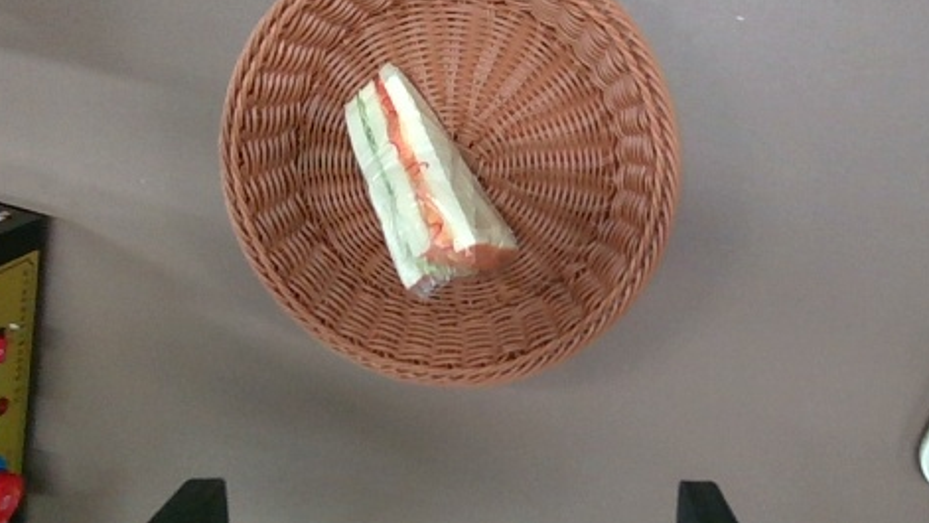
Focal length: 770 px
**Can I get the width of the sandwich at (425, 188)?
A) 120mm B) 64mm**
B)

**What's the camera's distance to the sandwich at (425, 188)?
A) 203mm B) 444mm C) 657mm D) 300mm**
B)

